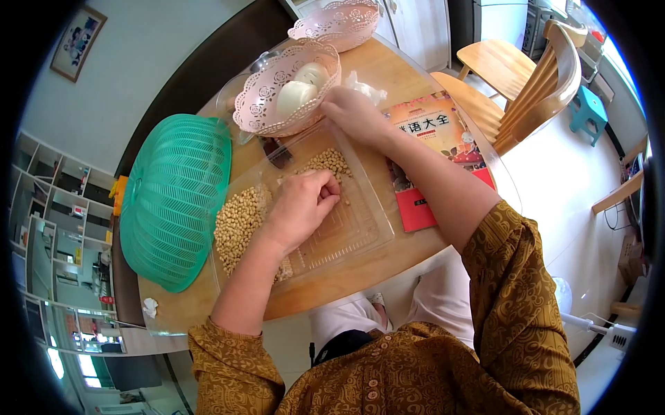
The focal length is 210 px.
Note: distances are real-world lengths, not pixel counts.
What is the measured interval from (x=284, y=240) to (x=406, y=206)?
6.61 inches

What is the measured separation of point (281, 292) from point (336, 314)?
0.896 feet

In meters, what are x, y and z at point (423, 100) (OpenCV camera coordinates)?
(0.153, -0.185, 0.303)

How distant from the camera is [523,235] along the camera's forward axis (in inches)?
6.19

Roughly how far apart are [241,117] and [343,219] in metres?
0.307

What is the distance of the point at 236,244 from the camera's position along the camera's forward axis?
33.3 cm

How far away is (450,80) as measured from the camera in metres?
0.630

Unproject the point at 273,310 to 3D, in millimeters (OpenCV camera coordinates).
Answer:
(-106, 177, 336)

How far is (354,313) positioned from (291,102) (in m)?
0.563

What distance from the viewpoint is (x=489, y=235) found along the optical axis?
0.179 meters

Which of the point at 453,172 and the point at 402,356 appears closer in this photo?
the point at 453,172

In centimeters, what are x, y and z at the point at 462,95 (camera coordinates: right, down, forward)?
(49.3, -43.7, 60.8)

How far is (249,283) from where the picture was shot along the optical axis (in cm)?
24.1

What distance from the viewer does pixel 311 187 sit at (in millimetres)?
265

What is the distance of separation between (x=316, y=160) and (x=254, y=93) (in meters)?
0.253

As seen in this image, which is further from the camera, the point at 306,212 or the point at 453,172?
the point at 306,212

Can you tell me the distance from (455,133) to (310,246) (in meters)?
0.290

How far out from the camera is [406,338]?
1.101 feet

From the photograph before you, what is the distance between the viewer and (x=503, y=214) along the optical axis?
174 mm

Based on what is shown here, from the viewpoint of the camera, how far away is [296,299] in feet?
1.059
